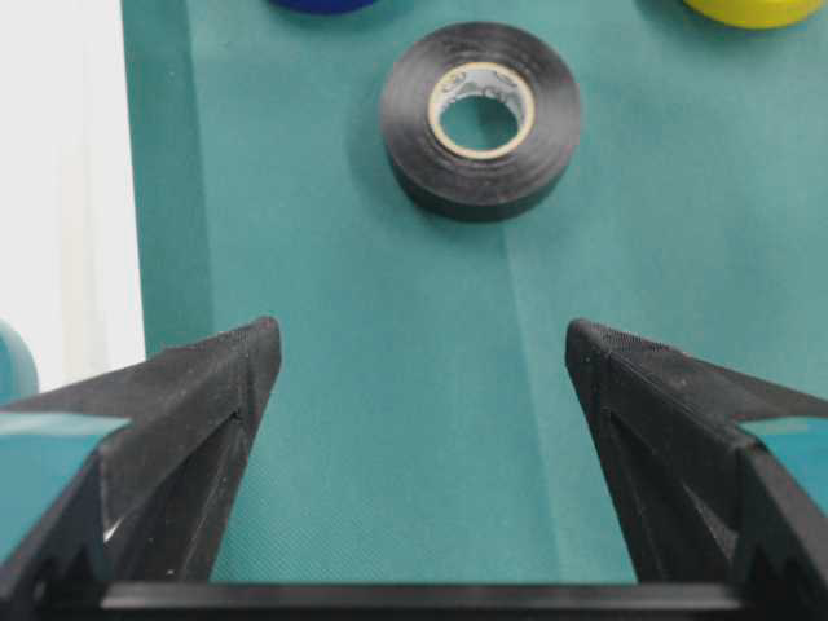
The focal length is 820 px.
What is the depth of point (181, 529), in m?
0.124
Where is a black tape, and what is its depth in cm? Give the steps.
Location: (456, 186)
Edges: (381, 121), (580, 121)
Size in the image = 580 - 381 = 199 px
Real size ≈ 6.9 cm
Distance = focal length · real size / size in the image = 820 · 6.9 / 199 = 28.4 cm
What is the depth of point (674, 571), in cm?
12.0
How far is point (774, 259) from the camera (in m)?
0.291
